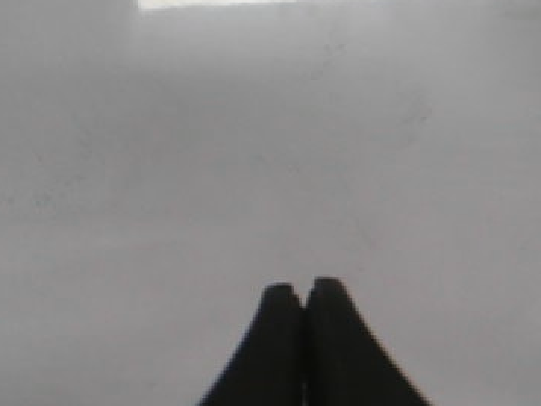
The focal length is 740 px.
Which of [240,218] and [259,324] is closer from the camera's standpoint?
[259,324]

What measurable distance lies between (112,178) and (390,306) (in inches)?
2.92

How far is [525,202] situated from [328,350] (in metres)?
0.103

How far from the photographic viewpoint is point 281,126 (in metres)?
0.184

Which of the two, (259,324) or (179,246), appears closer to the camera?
(259,324)

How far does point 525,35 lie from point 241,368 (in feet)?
0.425

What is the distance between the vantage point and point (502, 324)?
0.177 m

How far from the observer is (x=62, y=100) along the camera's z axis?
7.35 inches

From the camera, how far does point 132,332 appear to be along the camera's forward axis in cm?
18.2

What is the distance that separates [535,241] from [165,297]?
3.53 inches

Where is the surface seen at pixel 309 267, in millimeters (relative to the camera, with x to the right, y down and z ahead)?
(10, 15, 180)

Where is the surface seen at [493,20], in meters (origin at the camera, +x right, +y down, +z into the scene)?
(0.056, -0.046, 0.182)

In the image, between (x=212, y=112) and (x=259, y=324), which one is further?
(x=212, y=112)

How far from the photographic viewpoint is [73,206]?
184 mm

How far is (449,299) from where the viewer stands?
0.178 m

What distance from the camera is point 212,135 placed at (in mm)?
184

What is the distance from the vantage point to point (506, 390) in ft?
0.576

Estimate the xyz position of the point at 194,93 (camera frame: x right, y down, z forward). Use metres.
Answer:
(-0.019, -0.028, 0.185)

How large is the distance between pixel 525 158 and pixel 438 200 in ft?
0.078

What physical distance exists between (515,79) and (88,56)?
107 millimetres

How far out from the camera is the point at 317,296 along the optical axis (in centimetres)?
11.0
